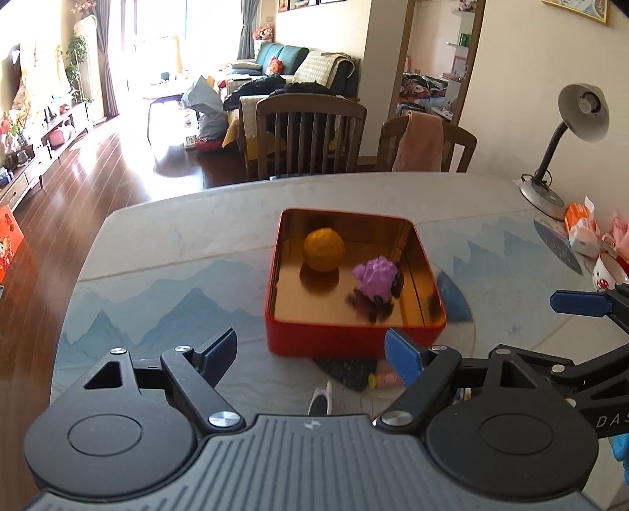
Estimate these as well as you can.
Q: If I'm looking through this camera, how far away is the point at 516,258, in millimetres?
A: Around 446 millimetres.
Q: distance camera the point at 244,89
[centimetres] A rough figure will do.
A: Around 185 centimetres.
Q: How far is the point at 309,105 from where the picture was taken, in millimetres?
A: Around 1035 millimetres.
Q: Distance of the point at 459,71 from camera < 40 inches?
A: Nope.
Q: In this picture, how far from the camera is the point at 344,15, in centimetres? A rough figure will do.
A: Around 164 centimetres.
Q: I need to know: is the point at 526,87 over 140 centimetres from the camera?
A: Nope.
